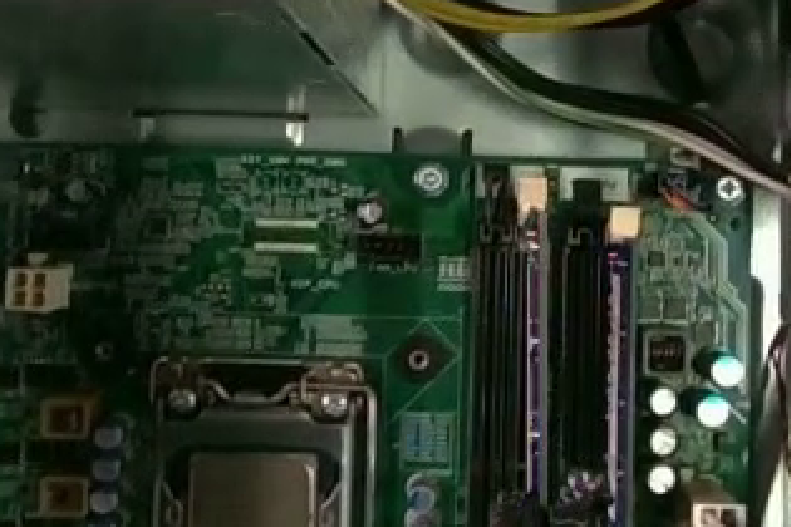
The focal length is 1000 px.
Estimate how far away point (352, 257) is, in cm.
24.0
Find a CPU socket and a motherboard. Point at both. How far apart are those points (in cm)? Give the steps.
CPU socket: pixel (262, 498), depth ≈ 23.0 cm
Motherboard: pixel (99, 407), depth ≈ 23.5 cm
Gap in the image plane ≈ 4.4 cm
Depth gap = 23.5 − 23.0 = 0.5 cm
Straight-line distance = √(gap in the image plane² + depth gap²) = √(4.4² + 0.5²) = 4.4 cm
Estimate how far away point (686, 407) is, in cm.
23.4
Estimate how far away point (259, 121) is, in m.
0.247
